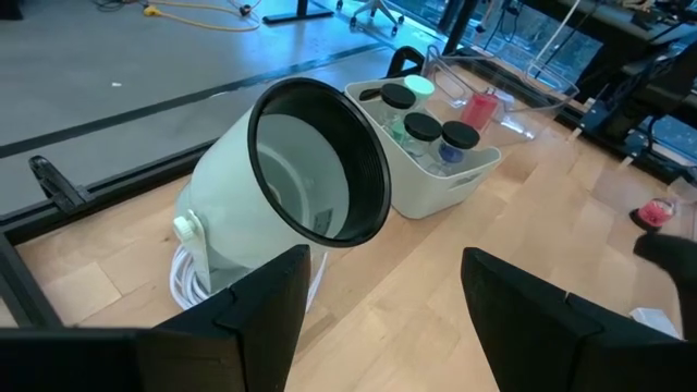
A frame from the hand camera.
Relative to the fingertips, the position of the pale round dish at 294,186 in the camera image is higher.
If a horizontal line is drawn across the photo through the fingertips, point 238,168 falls above it.
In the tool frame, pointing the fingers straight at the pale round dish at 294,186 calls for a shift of 2.4 in left and 1.5 in down.
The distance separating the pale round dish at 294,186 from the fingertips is 8.1 in.
